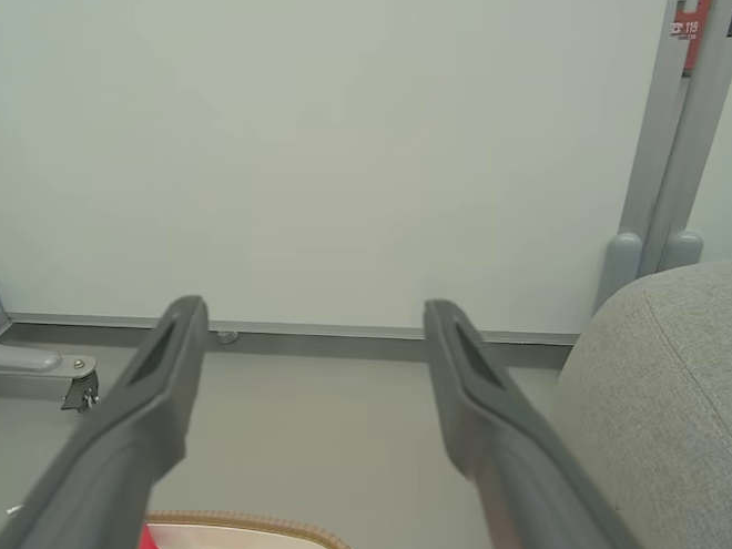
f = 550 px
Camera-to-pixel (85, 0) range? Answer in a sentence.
Pixel (85, 0) sits about 65.4 cm away.
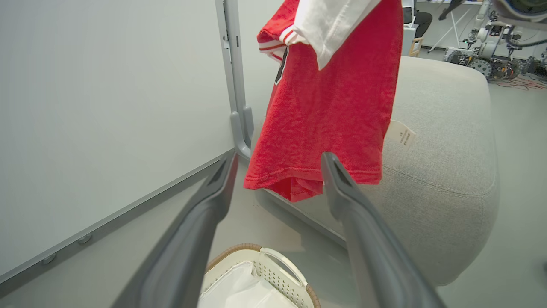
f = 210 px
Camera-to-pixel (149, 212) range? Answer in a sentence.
Pixel (149, 212) sits about 74.5 cm away.
